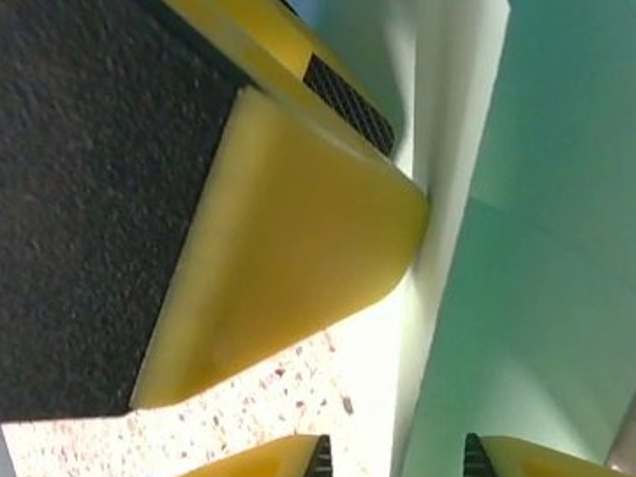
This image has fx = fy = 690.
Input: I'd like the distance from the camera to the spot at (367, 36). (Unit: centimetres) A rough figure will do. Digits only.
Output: 13
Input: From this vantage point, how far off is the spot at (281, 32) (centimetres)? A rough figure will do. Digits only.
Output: 12
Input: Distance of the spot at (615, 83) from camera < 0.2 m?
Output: yes
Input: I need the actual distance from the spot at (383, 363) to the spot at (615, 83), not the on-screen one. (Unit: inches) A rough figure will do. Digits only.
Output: 3
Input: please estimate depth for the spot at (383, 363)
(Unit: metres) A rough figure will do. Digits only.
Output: 0.13
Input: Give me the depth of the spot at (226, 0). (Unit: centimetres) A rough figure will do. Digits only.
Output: 12
